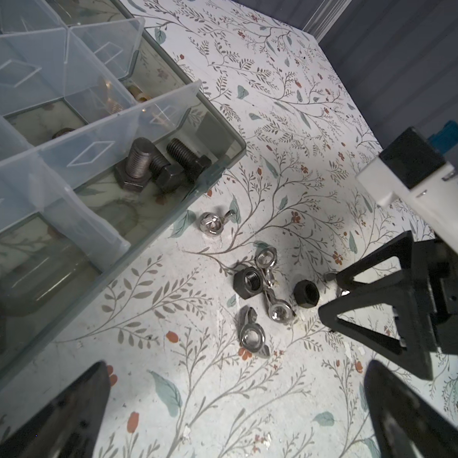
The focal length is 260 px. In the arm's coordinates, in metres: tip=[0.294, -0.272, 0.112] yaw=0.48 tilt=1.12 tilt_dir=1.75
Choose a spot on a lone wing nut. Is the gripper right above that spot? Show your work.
Lone wing nut: pixel (210, 221)
Spot straight below the gripper: (158, 385)
Gap right in the image ≈ 0.024 m
Gap up in the image ≈ 0.118 m
Image right, in the arm's axes = (cos(yaw), sin(yaw)) = (cos(0.48), sin(0.48)) = (0.887, 0.462)
Image up, in the arm's axes = (-sin(yaw), cos(yaw)) = (-0.462, 0.887)
Move = gap right × image right + gap up × image up = 0.024 × (0.887, 0.462) + 0.118 × (-0.462, 0.887) = (-0.033, 0.116) m
Goal = tip + move = (0.294, -0.272) + (-0.033, 0.116) = (0.261, -0.156) m
Distance to move = √((-0.033)² + 0.116²) = 0.121 m
Lined up (within 0.02 m)? 0.121 ≥ 0.02, so no
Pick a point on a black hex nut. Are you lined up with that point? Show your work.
Black hex nut: pixel (306, 293)
Spot straight below the gripper: (158, 385)
Gap right in the image ≈ 0.140 m
Gap up in the image ≈ 0.080 m
Image right, in the arm's axes = (cos(yaw), sin(yaw)) = (cos(0.48), sin(0.48)) = (0.887, 0.462)
Image up, in the arm's axes = (-sin(yaw), cos(yaw)) = (-0.462, 0.887)
Move = gap right × image right + gap up × image up = 0.140 × (0.887, 0.462) + 0.080 × (-0.462, 0.887) = (0.087, 0.136) m
Goal = tip + move = (0.294, -0.272) + (0.087, 0.136) = (0.381, -0.136) m
Distance to move = √(0.087² + 0.136²) = 0.161 m
Lined up (within 0.02 m)? 0.161 ≥ 0.02, so no
